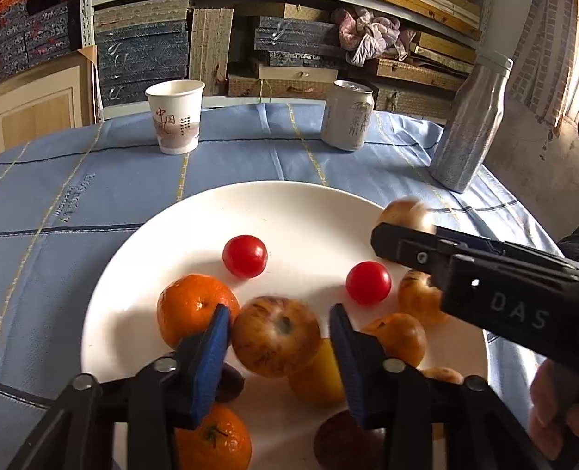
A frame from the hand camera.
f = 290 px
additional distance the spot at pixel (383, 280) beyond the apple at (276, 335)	8 cm
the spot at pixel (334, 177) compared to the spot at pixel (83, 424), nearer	the spot at pixel (83, 424)
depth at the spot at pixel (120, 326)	14 cm
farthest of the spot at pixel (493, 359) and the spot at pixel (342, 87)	the spot at pixel (342, 87)
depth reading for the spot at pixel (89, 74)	75 cm
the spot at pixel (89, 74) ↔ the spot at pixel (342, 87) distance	101 cm
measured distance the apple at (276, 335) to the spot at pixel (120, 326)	10 cm
